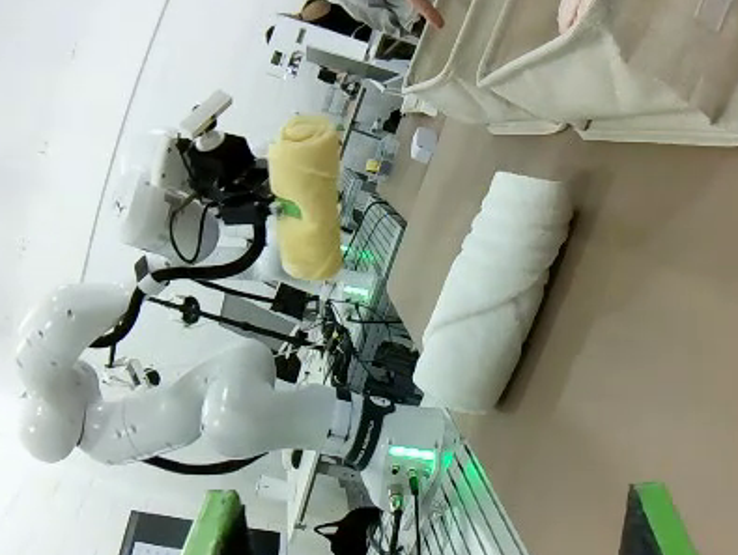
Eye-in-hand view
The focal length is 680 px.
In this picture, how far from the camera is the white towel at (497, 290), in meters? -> It's about 0.55 m away.
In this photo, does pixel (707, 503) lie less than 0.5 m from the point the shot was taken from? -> yes
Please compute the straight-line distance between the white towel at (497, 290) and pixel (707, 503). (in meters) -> Close to 0.28 m.
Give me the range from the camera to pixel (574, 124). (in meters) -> Depth: 0.59 m.
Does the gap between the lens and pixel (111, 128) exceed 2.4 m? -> yes
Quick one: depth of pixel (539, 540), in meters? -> 0.45 m.
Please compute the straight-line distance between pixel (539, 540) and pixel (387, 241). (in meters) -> Roughly 1.84 m.
